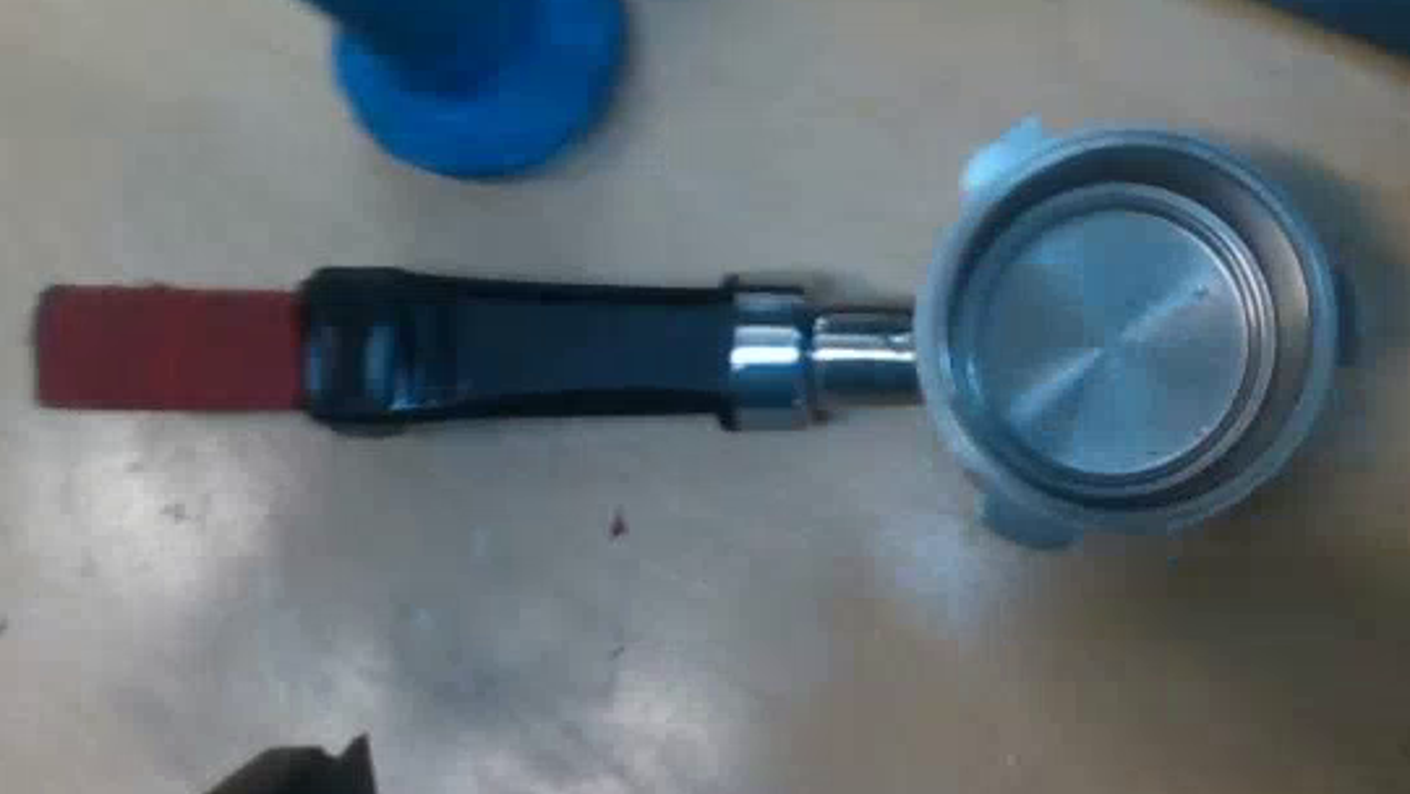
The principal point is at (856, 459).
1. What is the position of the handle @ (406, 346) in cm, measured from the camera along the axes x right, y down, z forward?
(-7.0, -1.8, 24.9)
